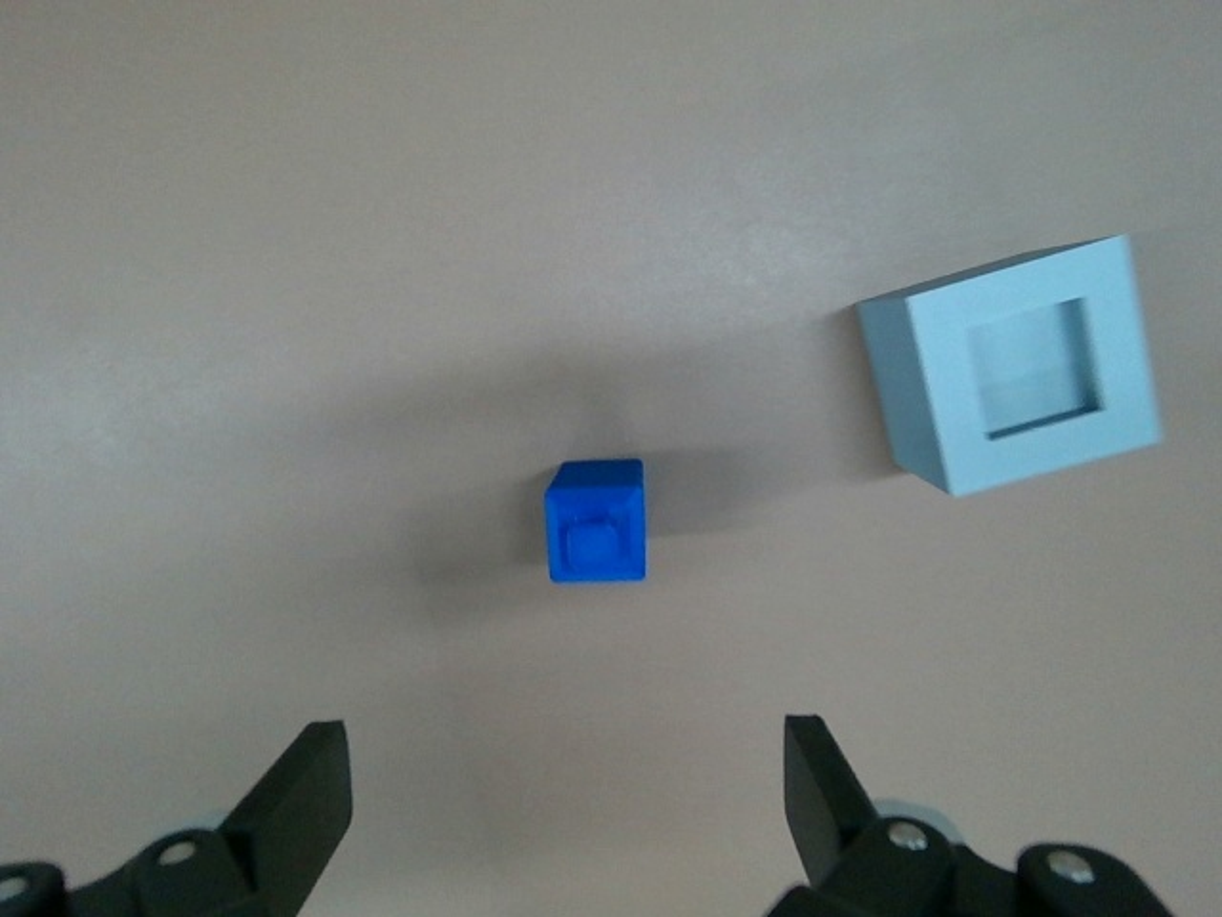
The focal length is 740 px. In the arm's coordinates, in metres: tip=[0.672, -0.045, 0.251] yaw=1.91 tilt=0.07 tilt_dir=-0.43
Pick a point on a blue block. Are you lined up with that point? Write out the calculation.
Blue block: pixel (1012, 363)
Spot straight below the gripper: (620, 505)
Gap right in the image: about 0.172 m
Gap up in the image: about 0.061 m
Image right, in the arm's axes = (cos(yaw), sin(yaw)) = (cos(1.91), sin(1.91)) = (-0.333, 0.943)
Image up, in the arm's axes = (-sin(yaw), cos(yaw)) = (-0.943, -0.333)
Move = gap right * image right + gap up * image up = 0.172 * (-0.333, 0.943) + 0.061 * (-0.943, -0.333) = (-0.115, 0.142) m
New position = tip + move = (0.672, -0.045) + (-0.115, 0.142) = (0.557, 0.097) m
Distance to move = sqrt((-0.115)^2 + 0.142^2) = 0.183 m
Lined up (within 0.02 m)? 0.183 >= 0.02, so no
